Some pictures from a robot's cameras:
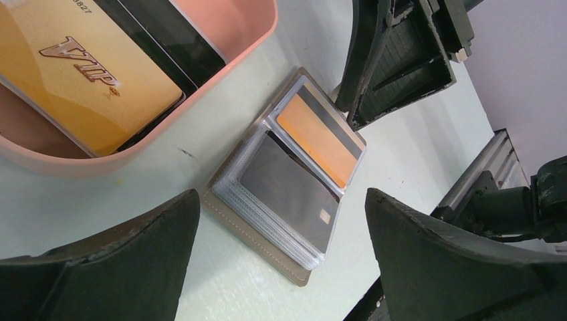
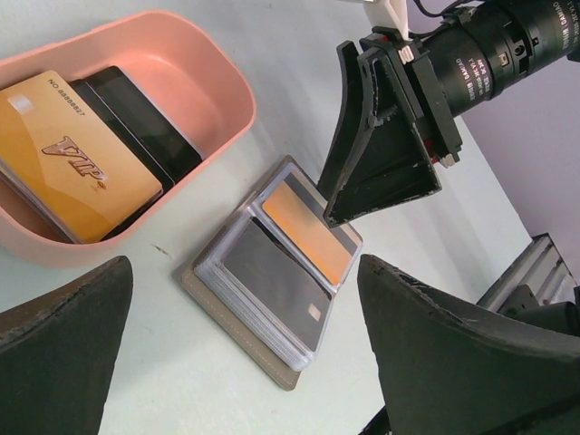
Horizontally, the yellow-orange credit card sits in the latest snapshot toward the left.
